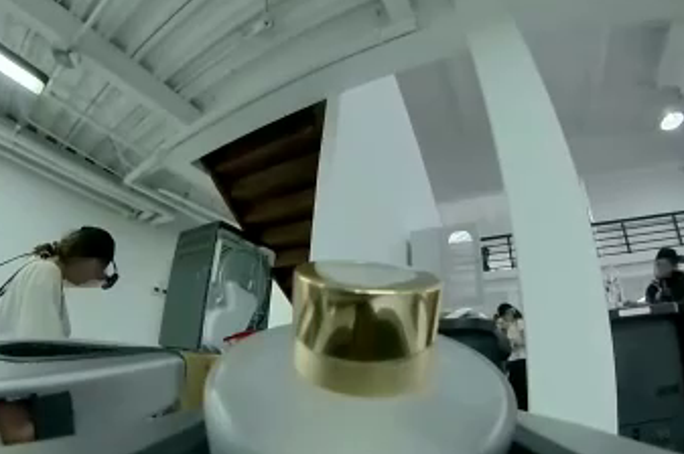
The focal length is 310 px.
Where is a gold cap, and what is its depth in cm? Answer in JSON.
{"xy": [364, 321], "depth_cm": 5.6}
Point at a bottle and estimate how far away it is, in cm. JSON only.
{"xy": [358, 432], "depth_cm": 5.3}
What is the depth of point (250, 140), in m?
2.297
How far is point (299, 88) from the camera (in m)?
1.661
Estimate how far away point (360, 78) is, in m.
1.581
